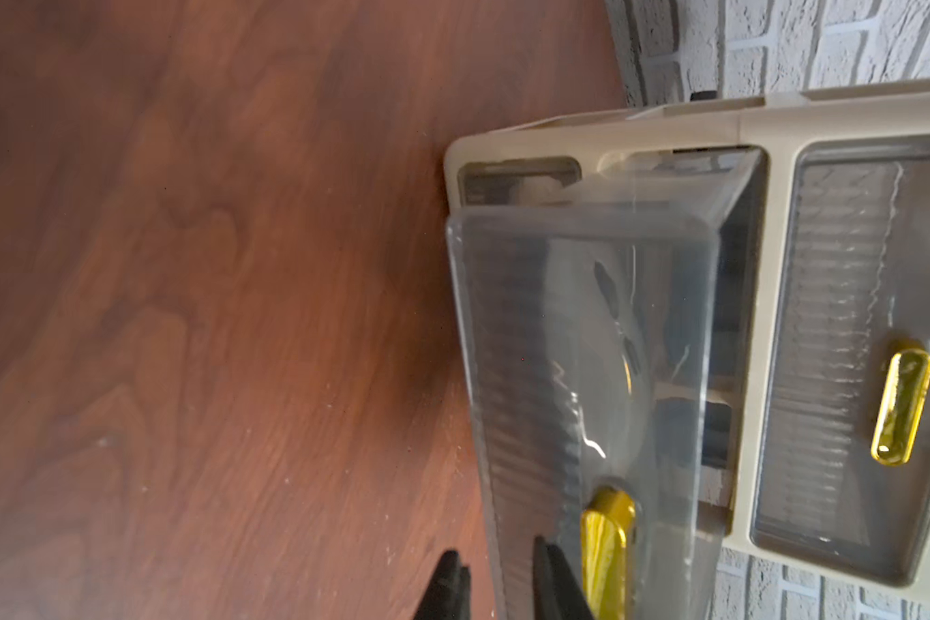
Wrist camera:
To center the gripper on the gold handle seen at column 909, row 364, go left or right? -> right
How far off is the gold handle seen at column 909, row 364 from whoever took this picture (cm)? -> 17.9
